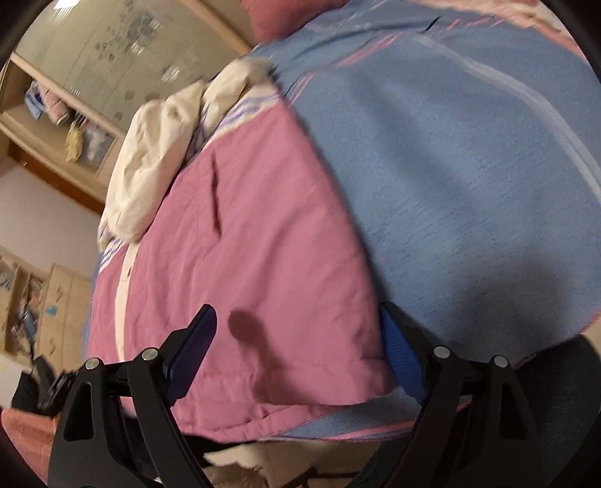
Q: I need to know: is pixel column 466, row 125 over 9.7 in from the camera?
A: no
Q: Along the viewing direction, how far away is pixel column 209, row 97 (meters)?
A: 0.271 m
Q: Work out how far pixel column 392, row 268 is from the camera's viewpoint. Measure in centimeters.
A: 10.7 cm
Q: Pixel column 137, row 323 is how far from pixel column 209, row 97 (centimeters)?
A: 31.7 cm
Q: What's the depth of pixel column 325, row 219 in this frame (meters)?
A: 0.121 m
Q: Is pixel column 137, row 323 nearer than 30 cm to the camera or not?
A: yes
